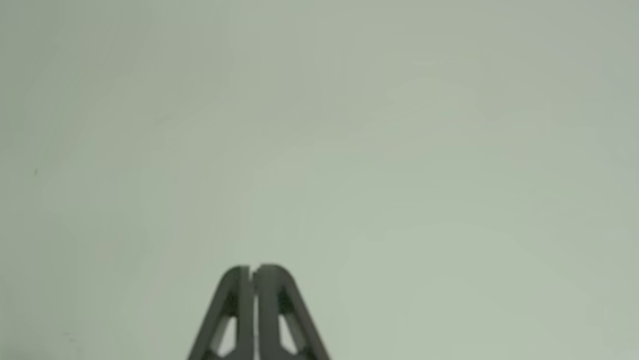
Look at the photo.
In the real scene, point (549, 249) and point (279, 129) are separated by 42.0 centimetres, point to point.
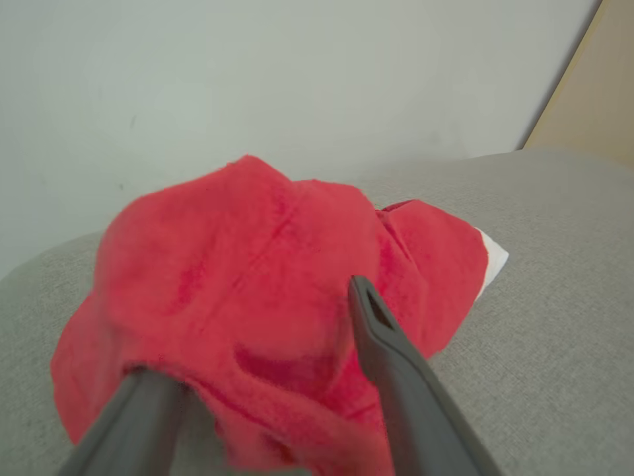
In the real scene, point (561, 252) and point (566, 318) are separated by 8.5 centimetres, point to point.
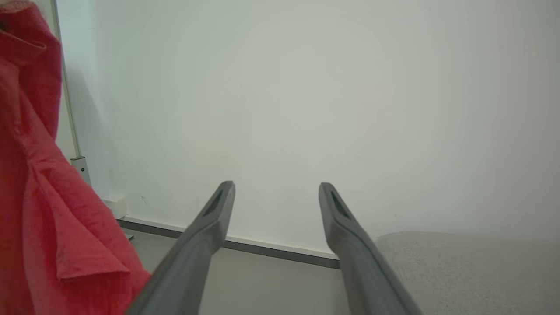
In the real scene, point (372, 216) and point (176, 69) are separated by 84.2 centimetres, point to point.
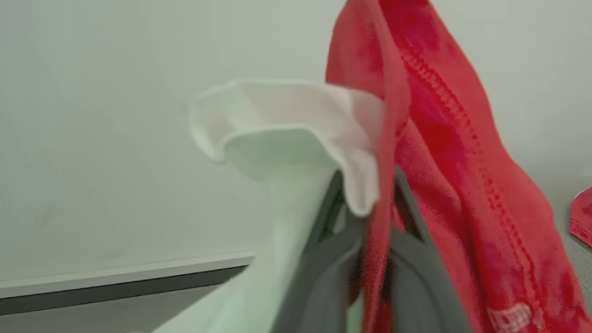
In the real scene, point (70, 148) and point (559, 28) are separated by 90.6 centimetres, point to point.
